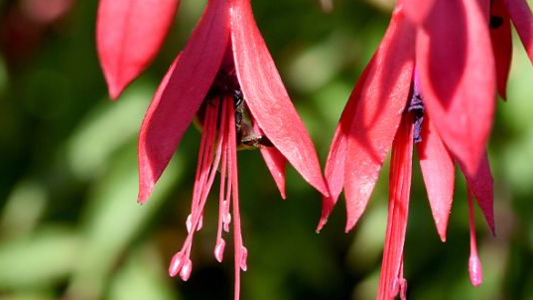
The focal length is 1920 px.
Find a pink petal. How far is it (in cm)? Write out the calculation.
Pixel: (378, 113)
Edge pixels: (345, 228), (405, 15)
Apparent size = √((405 - 345)² + (228 - 15)²) = 221 px
Actual size ≈ 2.5 cm
Distance from the camera = focal length × actual size / apparent size = 1920 × 2.5 / 221 = 21.7 cm
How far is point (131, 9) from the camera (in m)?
0.195
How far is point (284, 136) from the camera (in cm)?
21.8
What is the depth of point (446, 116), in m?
0.195
